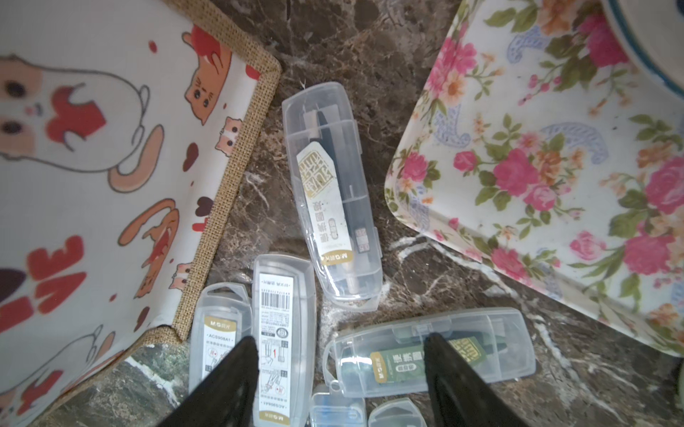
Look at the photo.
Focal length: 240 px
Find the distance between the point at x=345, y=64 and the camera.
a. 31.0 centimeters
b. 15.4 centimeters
b. 15.4 centimeters

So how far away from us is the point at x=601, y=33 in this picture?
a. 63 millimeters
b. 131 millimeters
b. 131 millimeters

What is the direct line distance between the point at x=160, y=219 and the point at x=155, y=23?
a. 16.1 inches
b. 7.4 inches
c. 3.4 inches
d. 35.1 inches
c. 3.4 inches

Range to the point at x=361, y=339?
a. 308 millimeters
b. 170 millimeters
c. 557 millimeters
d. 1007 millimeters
b. 170 millimeters

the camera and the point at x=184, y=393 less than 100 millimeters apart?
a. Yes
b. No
b. No

